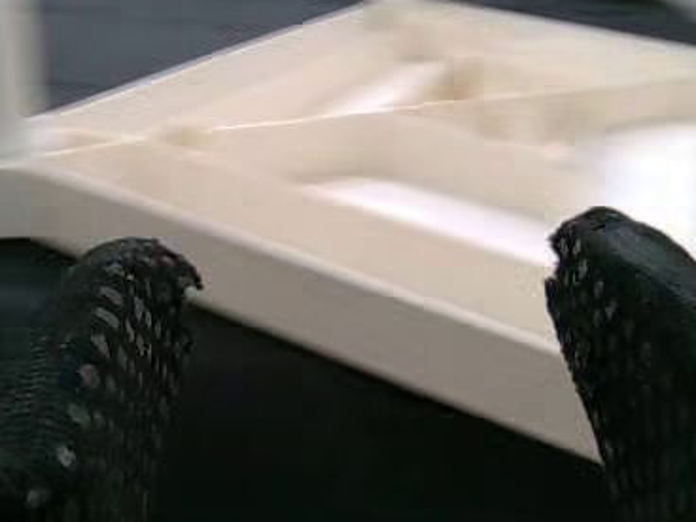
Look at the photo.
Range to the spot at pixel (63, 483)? 6.1 centimeters
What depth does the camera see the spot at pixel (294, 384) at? 25.5 centimeters
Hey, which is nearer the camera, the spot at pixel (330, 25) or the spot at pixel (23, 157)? the spot at pixel (23, 157)
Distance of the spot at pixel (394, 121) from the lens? 36.7 centimeters
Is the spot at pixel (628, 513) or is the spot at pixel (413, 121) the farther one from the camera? the spot at pixel (413, 121)
